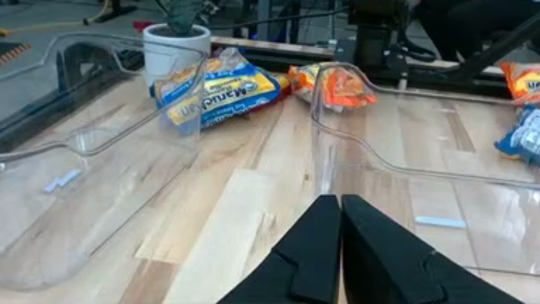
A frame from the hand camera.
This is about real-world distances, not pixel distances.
The Euclidean distance from pixel x=325, y=285 to pixel x=335, y=213 measures 3.0 cm.
Measured in 3D, the distance from pixel x=76, y=76 to pixel x=86, y=47 is 4.5 cm.
The distance from the camera to pixel x=76, y=76 is 63.4 cm.
Relative to the camera, pixel x=243, y=228 sits at a depth of 39.7 cm.
